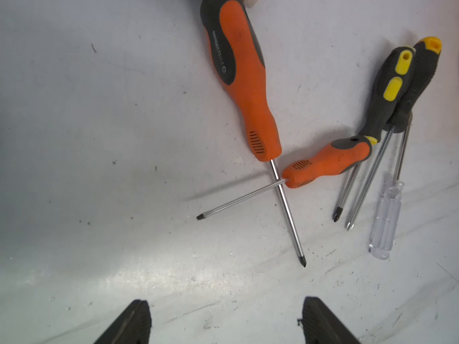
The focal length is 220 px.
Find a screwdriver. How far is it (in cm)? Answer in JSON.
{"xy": [236, 54], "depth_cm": 12.8}
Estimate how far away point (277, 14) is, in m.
0.165
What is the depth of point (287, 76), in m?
0.174
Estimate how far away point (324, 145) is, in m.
0.195
